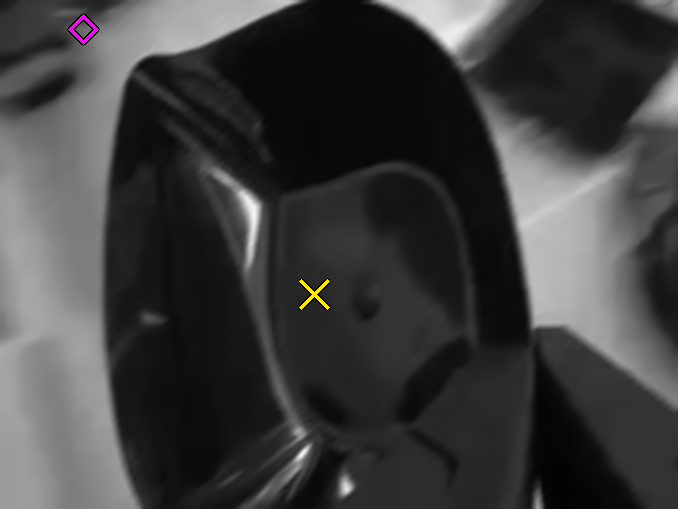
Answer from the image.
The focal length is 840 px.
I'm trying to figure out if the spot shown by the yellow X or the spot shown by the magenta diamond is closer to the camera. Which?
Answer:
spot shown by the yellow X
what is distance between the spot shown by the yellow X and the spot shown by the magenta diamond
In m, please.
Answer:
0.516
